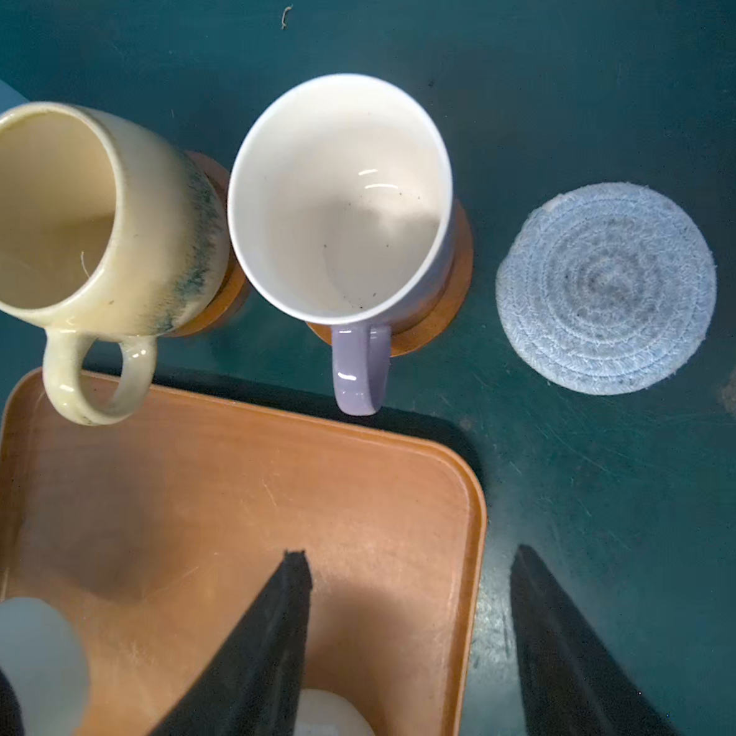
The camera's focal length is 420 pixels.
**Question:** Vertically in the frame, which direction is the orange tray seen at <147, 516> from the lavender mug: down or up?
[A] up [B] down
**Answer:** [B]

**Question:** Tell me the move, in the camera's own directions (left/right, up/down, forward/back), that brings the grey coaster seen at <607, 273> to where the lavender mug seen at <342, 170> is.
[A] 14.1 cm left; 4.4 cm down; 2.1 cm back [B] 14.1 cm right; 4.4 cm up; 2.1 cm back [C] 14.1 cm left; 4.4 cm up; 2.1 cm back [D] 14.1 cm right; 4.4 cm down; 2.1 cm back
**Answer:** [C]

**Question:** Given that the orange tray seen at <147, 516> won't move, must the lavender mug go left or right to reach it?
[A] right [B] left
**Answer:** [B]

